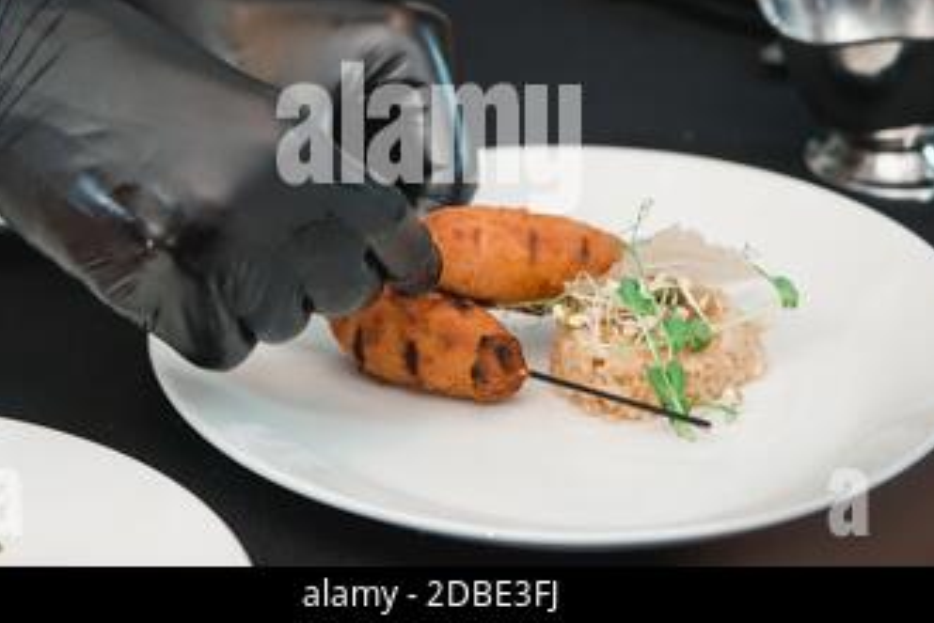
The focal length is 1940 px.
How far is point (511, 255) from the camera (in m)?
1.045
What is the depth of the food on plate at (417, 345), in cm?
99.1
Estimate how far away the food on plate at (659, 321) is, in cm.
99.7
